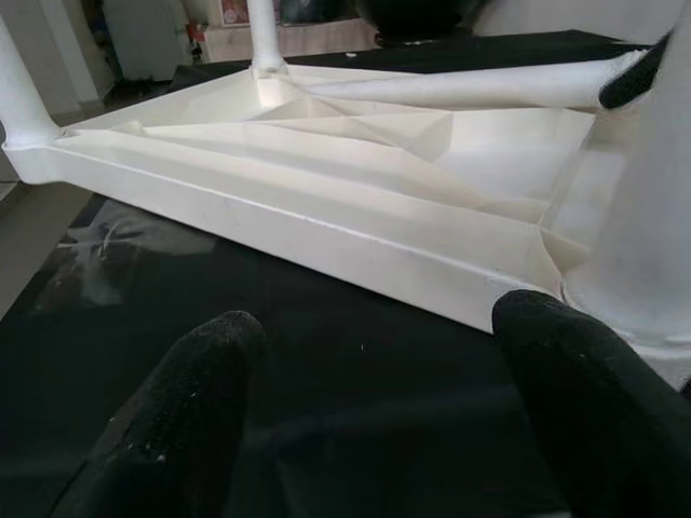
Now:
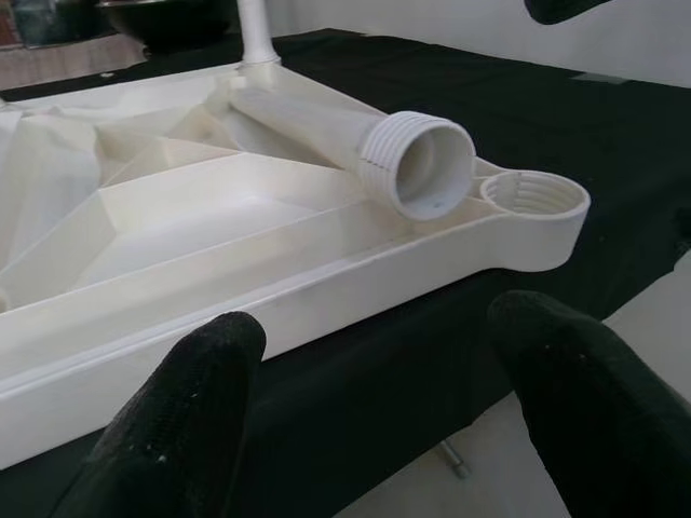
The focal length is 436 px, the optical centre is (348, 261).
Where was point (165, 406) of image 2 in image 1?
on the gripper
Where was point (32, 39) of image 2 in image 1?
[288, 18]
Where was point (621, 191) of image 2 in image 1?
out of view
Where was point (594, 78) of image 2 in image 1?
out of view
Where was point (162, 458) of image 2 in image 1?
on the gripper
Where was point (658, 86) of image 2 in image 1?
out of view
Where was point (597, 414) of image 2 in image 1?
on the gripper
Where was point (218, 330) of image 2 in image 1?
on the gripper
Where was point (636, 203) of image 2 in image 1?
out of view
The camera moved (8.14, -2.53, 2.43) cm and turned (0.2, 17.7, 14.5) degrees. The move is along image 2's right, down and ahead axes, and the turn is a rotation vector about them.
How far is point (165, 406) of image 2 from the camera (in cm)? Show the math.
In image 1: it moves with the camera, so can't triangulate
Depth ≈ 6.5 cm
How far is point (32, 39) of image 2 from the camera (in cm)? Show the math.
In image 1: (288, 18)
Lens distortion: small
With the camera's turn undone = (288, 18) rotated by (-0.2, -17.7, -14.5) degrees = (72, 34)
Parallax in x = 72 - 32 = 40 px
Pixels from centre = 72 - 348 = -276 px
Depth = (focal length × move right - pixels from centre × move ahead) / parallax = (436 × 8.14 - (-276) × 2.43) / 40 = (3549.04 - (-670.68)) / 40 = 4219.72 / 40 = 105.5 cm
